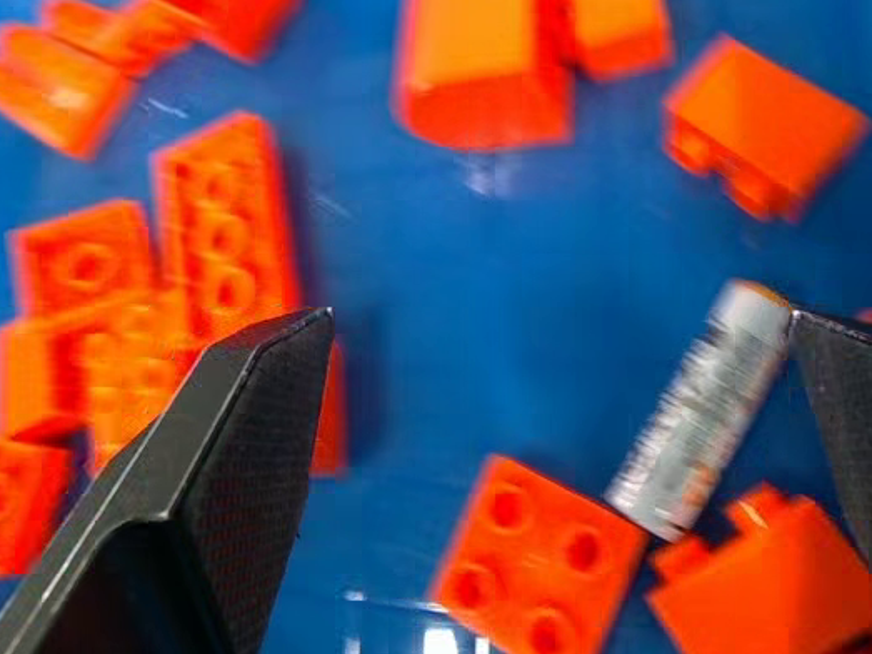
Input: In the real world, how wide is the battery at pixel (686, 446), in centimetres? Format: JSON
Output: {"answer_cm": 1.5}
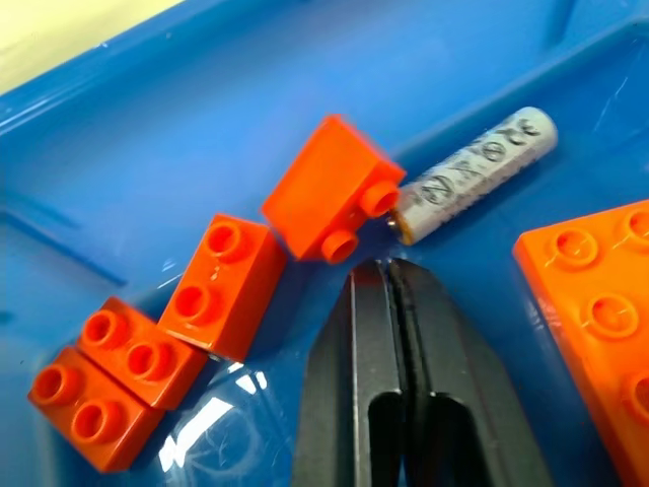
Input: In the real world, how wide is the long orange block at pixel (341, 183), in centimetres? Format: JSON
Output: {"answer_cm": 3.3}
